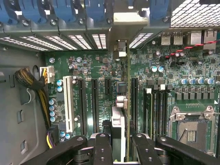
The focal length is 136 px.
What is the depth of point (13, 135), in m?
0.146
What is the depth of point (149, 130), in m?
0.215
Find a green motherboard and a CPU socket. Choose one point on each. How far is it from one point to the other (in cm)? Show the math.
Green motherboard: pixel (100, 69), depth ≈ 21.0 cm
CPU socket: pixel (192, 132), depth ≈ 22.2 cm
Offset across the image ≈ 18.4 cm
Depth offset = 22.2 − 21.0 = 1.2 cm
Straight-line distance = √(offset across the image² + depth offset²) = √(18.4² + 1.2²) = 18.4 cm
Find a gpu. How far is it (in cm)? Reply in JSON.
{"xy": [117, 124], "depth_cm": 12.4}
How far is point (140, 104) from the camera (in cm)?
21.7
